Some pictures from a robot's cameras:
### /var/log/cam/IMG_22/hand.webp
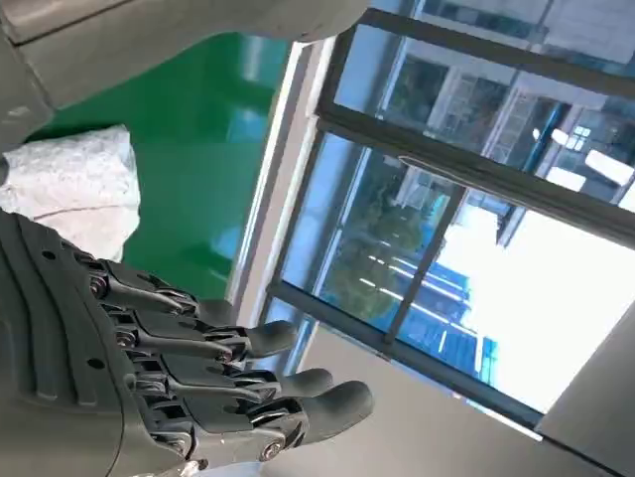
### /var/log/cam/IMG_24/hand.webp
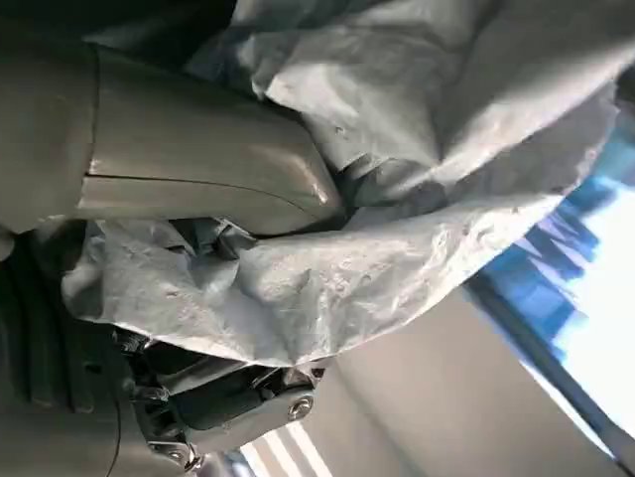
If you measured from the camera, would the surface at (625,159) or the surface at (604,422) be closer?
surface at (625,159)
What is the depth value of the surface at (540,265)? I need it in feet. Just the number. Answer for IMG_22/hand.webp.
9.1
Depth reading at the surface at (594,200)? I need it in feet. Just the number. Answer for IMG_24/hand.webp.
8.3
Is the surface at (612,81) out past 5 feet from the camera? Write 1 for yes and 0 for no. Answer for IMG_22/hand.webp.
1
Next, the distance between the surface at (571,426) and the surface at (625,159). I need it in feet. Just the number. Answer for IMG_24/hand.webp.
5.4
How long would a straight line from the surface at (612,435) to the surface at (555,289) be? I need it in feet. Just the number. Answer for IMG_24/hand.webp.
3.0
